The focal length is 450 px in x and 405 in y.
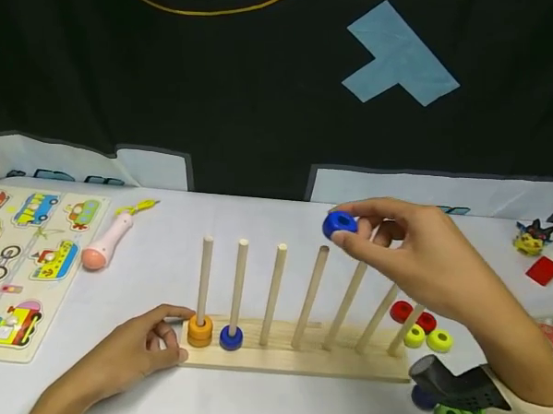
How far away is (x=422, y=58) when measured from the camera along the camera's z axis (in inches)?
20.80

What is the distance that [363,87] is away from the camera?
568mm

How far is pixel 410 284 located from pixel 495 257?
1.527 feet

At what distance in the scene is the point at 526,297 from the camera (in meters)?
0.673

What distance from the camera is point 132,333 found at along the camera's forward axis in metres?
0.488

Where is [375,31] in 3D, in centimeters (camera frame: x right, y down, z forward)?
(11.5, -22.7, 50.6)

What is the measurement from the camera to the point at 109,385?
0.446 m

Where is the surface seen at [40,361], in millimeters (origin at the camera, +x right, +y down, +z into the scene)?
(-267, 194, 514)

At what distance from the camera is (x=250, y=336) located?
565mm

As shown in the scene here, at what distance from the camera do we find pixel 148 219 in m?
0.687

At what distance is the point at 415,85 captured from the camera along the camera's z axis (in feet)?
1.843

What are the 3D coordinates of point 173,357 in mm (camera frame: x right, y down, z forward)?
(-116, 186, 517)

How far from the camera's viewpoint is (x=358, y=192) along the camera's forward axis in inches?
30.66
